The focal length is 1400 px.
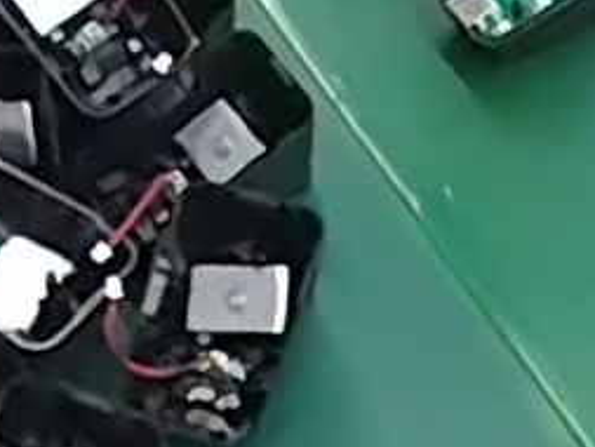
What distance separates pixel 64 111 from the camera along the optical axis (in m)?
0.415

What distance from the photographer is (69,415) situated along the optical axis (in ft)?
1.184

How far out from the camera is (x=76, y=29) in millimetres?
430

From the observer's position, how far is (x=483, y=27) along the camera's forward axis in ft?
1.525

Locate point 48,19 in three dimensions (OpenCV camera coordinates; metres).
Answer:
(-0.075, -0.061, 0.435)

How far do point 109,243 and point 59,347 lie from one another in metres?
0.033

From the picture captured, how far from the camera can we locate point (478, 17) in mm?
465

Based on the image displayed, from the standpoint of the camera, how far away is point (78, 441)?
14.34 inches

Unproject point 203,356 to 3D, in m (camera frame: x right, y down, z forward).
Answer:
(-0.026, 0.037, 0.394)

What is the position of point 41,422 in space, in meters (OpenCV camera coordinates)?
(-0.065, 0.051, 0.361)

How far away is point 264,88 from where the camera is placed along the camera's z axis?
1.383ft

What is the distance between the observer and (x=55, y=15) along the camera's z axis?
436mm

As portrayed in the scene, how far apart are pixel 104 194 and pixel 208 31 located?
58mm

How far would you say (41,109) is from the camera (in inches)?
16.32
